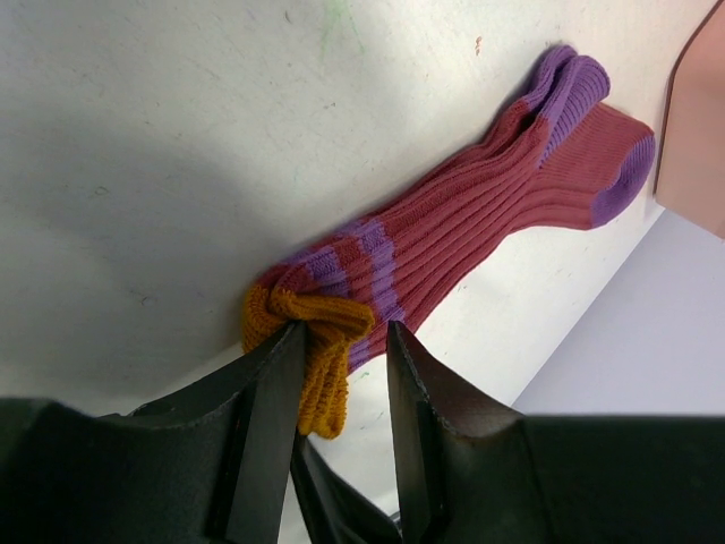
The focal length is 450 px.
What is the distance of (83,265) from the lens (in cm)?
9.9

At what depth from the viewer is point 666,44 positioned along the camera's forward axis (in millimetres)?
262

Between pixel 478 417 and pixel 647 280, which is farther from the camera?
pixel 647 280

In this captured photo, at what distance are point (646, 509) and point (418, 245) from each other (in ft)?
0.47

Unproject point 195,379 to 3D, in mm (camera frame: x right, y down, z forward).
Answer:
(-55, 35, 147)

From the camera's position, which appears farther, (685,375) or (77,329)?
(685,375)

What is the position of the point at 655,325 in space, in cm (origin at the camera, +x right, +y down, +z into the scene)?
(43.2, 7.5, 64.4)

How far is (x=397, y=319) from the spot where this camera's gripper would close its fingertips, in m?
0.04

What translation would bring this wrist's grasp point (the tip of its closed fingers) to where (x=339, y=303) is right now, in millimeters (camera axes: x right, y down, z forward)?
(-1, -8, 1)

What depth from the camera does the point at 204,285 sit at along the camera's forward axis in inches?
4.98

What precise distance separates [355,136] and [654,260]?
68.6 cm

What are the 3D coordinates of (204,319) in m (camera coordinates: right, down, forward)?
(-0.047, 0.013, 0.134)

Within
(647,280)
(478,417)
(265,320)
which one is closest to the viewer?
(478,417)

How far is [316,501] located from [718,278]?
0.70 m

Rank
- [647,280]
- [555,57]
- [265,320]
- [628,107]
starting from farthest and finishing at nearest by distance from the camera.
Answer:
1. [647,280]
2. [628,107]
3. [555,57]
4. [265,320]

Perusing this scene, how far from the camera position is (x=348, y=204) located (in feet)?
0.49

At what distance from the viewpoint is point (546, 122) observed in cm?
17.9

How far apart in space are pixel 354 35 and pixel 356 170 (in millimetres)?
41

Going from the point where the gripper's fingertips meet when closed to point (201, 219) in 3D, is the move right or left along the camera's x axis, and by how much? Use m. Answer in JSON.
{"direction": "left", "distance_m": 0.035}

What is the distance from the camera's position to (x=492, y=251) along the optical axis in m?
0.22

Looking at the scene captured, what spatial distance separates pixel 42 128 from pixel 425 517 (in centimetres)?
9.4

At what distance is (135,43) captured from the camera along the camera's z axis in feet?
0.27

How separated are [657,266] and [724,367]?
0.16m

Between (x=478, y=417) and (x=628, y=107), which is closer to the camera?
(x=478, y=417)

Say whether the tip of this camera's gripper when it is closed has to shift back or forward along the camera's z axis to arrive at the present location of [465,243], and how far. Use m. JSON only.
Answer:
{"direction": "forward", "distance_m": 0.047}

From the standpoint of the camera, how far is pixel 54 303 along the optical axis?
10.0cm

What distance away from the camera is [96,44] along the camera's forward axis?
78 millimetres
